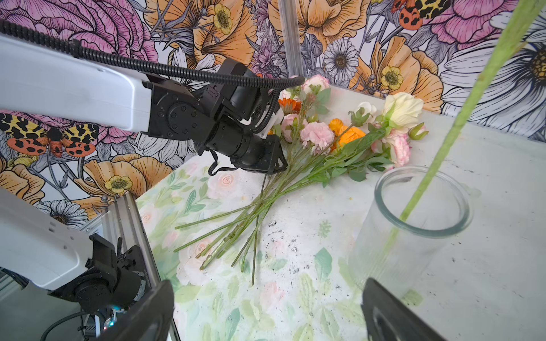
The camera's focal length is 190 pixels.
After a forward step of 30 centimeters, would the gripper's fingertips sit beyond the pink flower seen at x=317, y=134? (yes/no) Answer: No.
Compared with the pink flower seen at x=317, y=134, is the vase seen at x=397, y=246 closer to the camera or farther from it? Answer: Closer.
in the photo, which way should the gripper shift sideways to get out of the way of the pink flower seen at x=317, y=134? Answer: Left.
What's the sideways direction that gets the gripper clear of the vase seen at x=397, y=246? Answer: Left.
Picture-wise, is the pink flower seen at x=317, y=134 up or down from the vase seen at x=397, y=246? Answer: Up.
